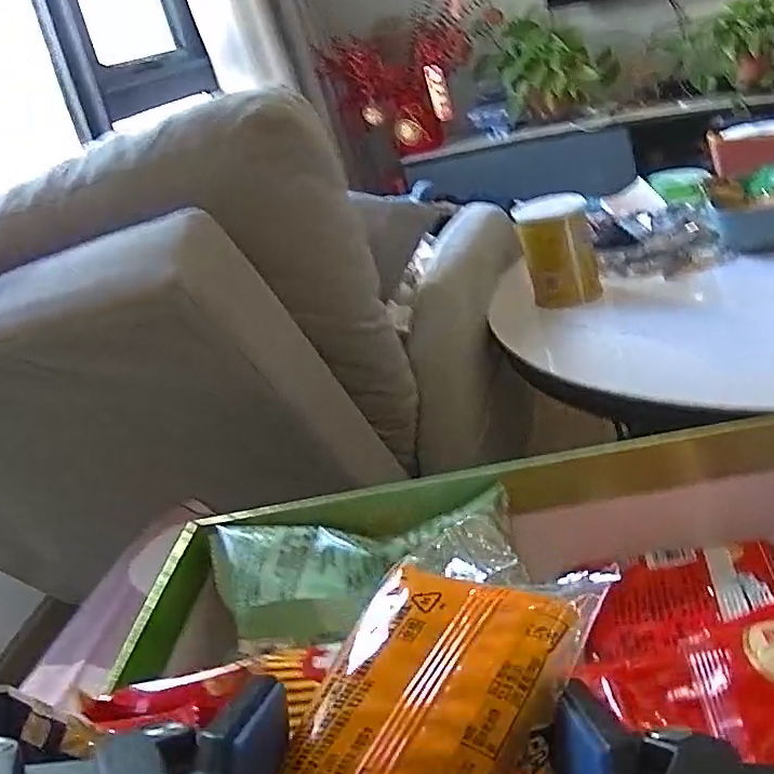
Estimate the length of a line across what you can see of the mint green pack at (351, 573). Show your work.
Real size ≈ 12.0 cm
Opposite edges: (219, 593), (513, 549)
Size in the image = √((513 − 219)² + (593 − 549)²) = 297 px
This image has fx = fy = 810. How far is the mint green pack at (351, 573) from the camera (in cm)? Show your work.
Depth = focal length × real size ÷ size in the image = 810 × 12.0 ÷ 297 = 32.7 cm
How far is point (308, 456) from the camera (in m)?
0.62
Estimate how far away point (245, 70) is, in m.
2.00
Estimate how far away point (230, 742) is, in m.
0.11
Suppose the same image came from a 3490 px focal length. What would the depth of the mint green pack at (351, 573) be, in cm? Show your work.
Depth = focal length × real size ÷ size in the image = 3490 × 12.0 ÷ 297 = 141.0 cm
